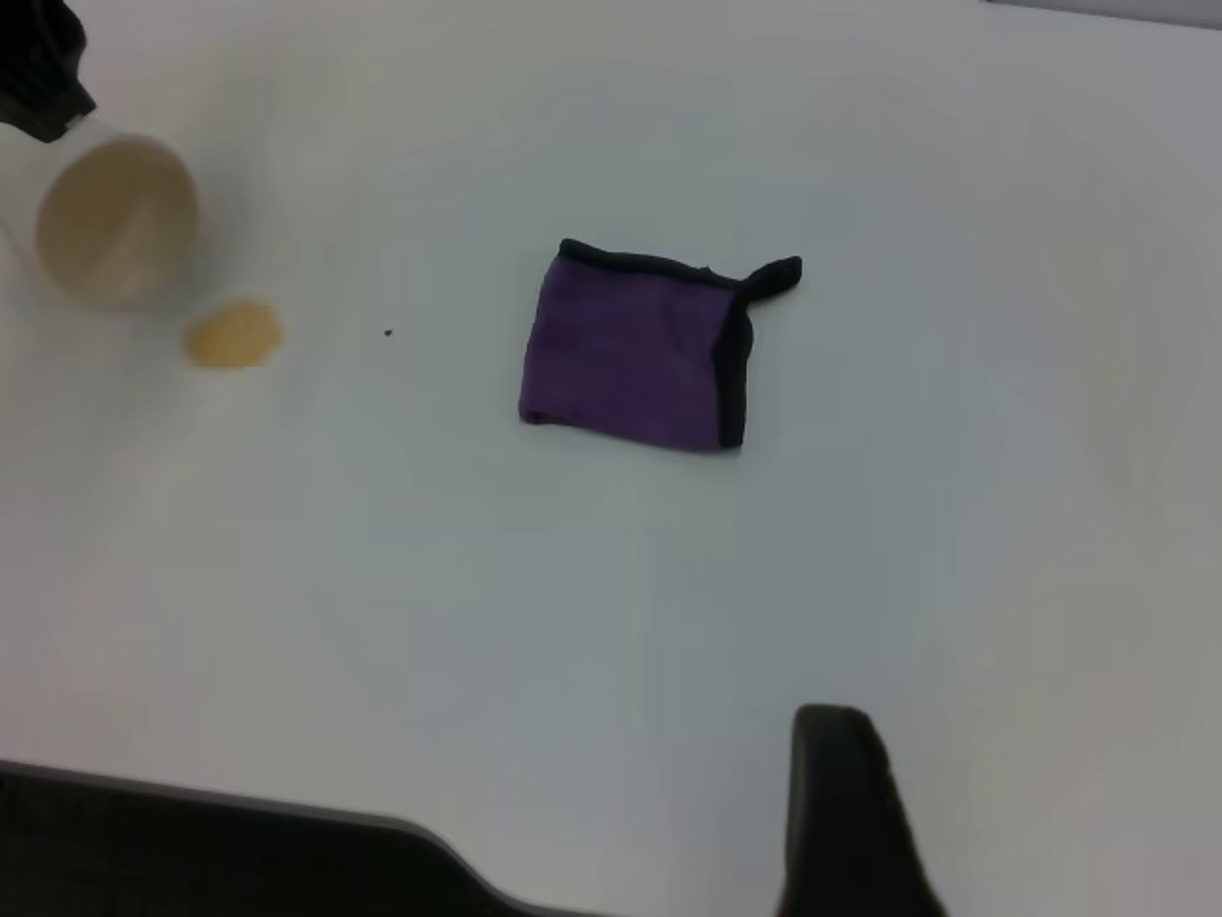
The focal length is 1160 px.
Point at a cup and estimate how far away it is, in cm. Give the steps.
Location: (100, 205)
Opposite edges: (99, 123), (99, 306)
Size in pixels = 306 - 123 = 183 px
Physical size: about 9.1 cm
Depth = focal length * physical size / size in pixels = 1160 * 9.1 / 183 = 57.7 cm
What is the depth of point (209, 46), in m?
0.715
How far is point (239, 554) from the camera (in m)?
0.528
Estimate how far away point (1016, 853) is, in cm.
46.5
